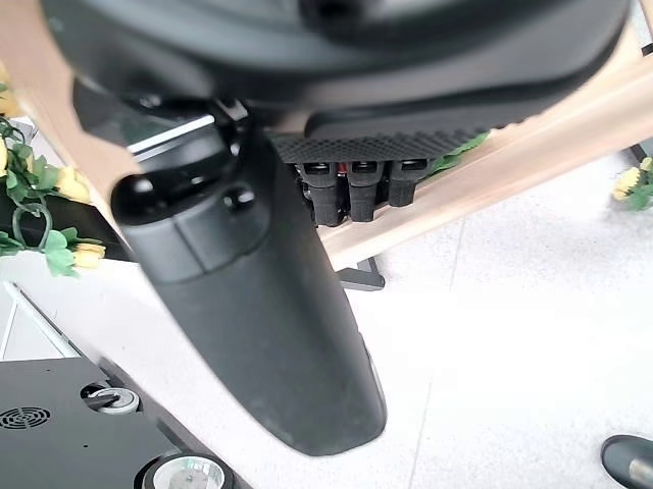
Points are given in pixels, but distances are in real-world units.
What's the length of the vector from point (525, 238) to point (306, 154)? Tell me briefly.
Answer: The Euclidean distance from point (525, 238) to point (306, 154) measures 47.7 centimeters.
Say the depth of point (525, 238). Use a full sentence.
Answer: Seen from the camera, point (525, 238) lies at a depth of 45.0 centimeters.
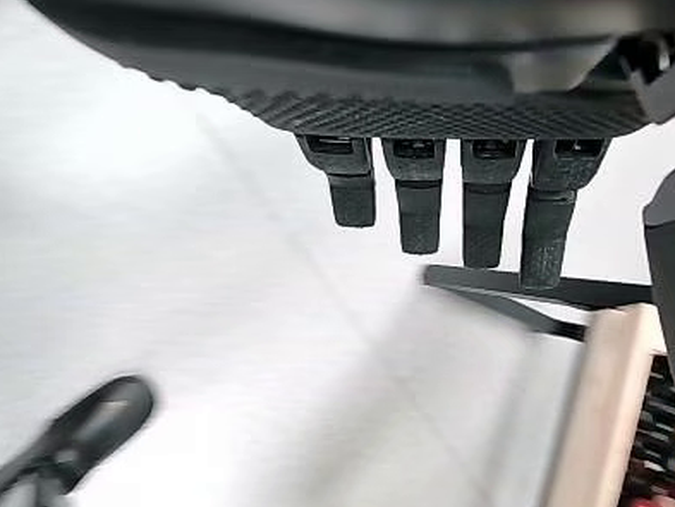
What's the length of the vector from point (232, 152) to point (330, 473)? Tell me briefly.
Answer: The Euclidean distance from point (232, 152) to point (330, 473) measures 40.9 centimeters.
Say the depth of point (218, 103). Use a full sentence.
Answer: Seen from the camera, point (218, 103) lies at a depth of 62.1 centimeters.
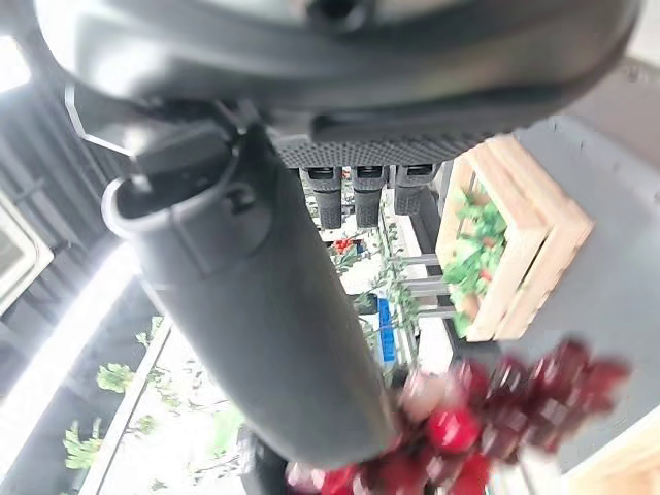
What's the length of the vector from point (603, 402) to point (435, 389)? Tell me briefly.
Answer: The Euclidean distance from point (603, 402) to point (435, 389) measures 10.3 centimeters.
Say the depth of point (603, 402). Use a full sentence.
Answer: Seen from the camera, point (603, 402) lies at a depth of 17.8 centimeters.
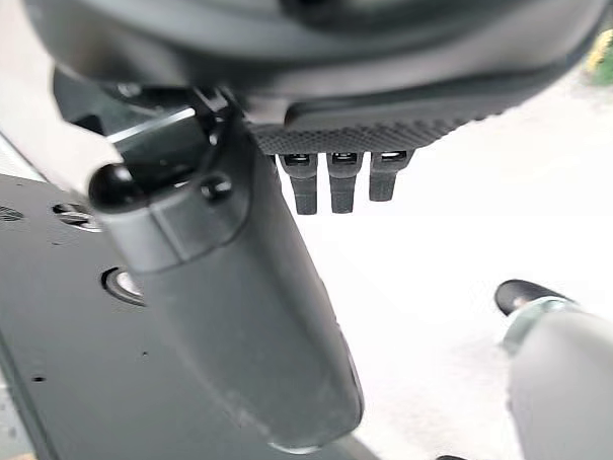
What's the length of the vector from point (307, 283) to point (110, 200)? Tell me briefly.
Answer: The Euclidean distance from point (307, 283) to point (110, 200) measures 3.9 centimeters.
Say the depth of point (143, 159). Use a full sentence.
Answer: Seen from the camera, point (143, 159) lies at a depth of 5.2 centimeters.
